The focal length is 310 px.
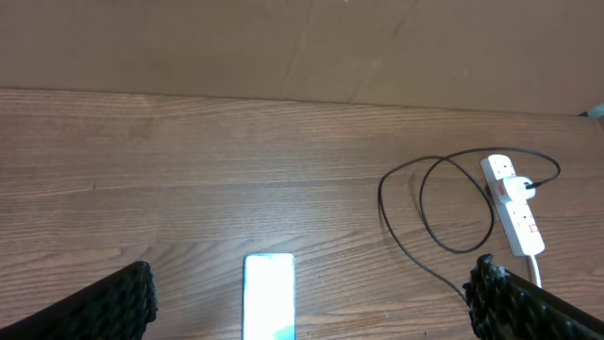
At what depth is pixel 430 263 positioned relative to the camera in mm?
547

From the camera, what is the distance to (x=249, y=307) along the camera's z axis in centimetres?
43.7

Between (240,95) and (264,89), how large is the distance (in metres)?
0.047

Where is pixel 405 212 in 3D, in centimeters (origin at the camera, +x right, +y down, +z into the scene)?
(19.0, 7.9, 57.0)

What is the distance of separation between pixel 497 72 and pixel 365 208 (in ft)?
1.227

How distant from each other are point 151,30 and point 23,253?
336 mm

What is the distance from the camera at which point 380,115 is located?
63.9cm

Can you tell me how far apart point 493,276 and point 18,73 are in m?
0.612

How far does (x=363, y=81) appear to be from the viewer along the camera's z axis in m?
0.565

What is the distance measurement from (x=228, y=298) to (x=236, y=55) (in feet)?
1.185

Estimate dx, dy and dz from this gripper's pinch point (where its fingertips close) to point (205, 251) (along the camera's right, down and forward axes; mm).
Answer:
(-144, 87, 359)

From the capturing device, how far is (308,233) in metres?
0.506

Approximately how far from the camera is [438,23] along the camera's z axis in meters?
0.458

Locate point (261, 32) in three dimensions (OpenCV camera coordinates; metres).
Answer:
(-0.058, -0.195, 0.432)

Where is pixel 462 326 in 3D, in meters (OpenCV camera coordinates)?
(0.274, 0.267, 0.521)

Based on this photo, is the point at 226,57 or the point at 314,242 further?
the point at 314,242

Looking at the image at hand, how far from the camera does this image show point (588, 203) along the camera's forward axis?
0.713m

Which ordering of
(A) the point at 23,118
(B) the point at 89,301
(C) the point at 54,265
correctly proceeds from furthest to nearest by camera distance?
(A) the point at 23,118, (C) the point at 54,265, (B) the point at 89,301

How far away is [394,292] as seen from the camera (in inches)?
20.07

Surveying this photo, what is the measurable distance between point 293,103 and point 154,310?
52.4 cm

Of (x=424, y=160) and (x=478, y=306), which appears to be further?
(x=424, y=160)

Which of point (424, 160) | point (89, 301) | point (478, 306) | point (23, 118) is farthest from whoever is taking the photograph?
point (424, 160)

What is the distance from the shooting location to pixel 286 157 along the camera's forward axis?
1.792 feet

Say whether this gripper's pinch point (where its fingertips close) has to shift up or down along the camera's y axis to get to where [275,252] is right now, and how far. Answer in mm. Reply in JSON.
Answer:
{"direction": "down", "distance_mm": 95}

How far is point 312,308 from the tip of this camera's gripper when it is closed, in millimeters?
411

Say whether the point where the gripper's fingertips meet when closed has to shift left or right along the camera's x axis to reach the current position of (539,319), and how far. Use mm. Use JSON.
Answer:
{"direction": "right", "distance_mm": 53}

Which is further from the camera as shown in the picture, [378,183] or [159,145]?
[378,183]
